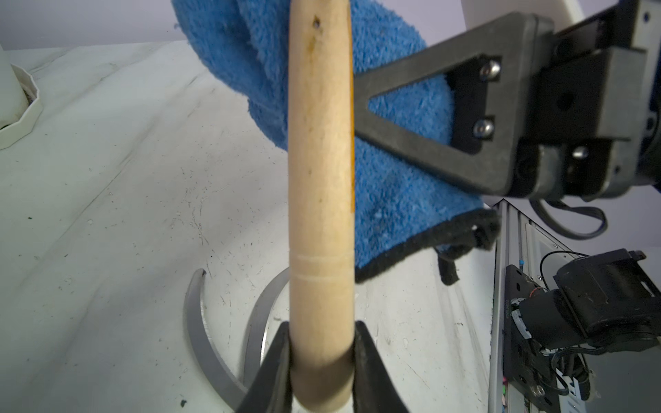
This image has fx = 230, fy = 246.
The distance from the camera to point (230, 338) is 21 centimetres.
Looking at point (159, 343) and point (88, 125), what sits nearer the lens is point (159, 343).
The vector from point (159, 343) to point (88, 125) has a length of 26 centimetres.
